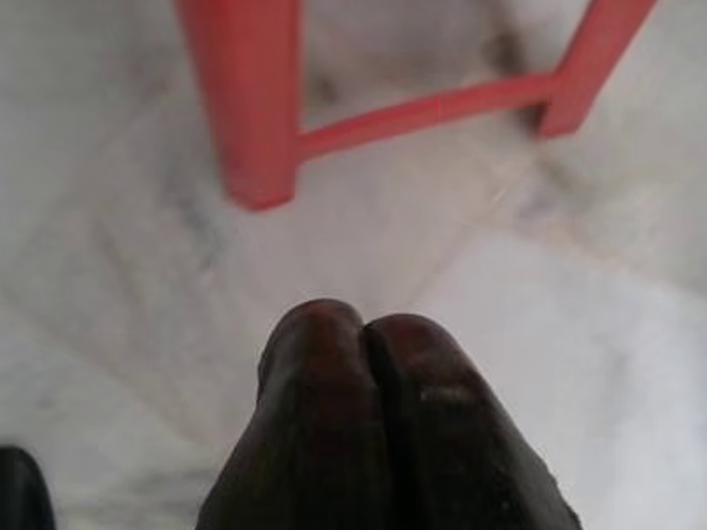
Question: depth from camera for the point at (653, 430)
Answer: about 64.2 cm

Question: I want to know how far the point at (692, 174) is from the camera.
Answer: about 66.4 cm

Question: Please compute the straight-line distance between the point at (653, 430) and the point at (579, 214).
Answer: about 20.7 cm

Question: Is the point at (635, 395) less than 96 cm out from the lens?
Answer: yep

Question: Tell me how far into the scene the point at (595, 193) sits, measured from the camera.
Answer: about 66.1 cm

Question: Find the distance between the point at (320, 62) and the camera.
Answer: about 66.2 cm

